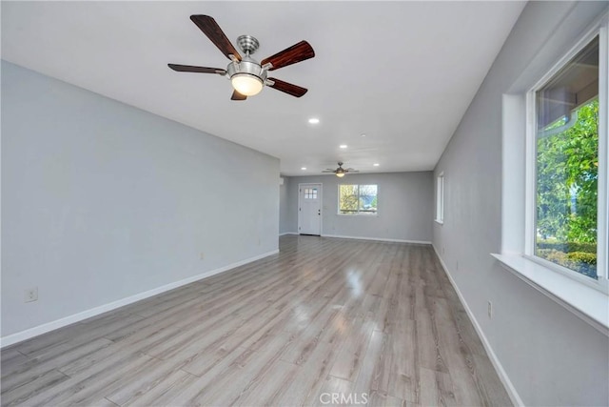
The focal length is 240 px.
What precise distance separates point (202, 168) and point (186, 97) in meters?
1.44

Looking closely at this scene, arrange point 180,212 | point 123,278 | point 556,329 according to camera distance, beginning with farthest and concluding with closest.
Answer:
point 180,212 → point 123,278 → point 556,329

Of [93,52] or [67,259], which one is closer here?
[93,52]

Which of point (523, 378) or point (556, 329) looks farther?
point (523, 378)

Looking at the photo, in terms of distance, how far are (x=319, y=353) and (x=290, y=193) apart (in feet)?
26.4

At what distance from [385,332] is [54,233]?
3.38 m

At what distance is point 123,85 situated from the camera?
8.09ft

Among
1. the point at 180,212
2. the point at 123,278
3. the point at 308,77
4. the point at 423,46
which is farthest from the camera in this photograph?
the point at 180,212

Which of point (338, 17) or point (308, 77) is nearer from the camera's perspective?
point (338, 17)

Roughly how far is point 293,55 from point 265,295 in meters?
2.83

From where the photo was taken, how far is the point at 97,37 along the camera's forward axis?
1770 millimetres

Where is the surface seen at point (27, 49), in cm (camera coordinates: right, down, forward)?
(-219, -122, 191)

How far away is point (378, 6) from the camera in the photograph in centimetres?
143

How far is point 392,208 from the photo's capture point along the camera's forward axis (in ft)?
27.0

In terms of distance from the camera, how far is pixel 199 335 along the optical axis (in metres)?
2.28

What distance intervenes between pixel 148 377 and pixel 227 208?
10.0 ft

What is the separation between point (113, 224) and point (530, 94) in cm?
405

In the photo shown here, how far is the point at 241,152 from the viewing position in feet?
16.0

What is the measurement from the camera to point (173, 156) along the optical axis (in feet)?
11.5

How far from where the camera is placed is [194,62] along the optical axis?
2080 millimetres

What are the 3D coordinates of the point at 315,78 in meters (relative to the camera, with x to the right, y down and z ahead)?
(0.10, -1.16, 2.25)

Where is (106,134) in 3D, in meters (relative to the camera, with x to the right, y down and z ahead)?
(-2.25, -0.78, 2.75)

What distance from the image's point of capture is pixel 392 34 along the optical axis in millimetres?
1656
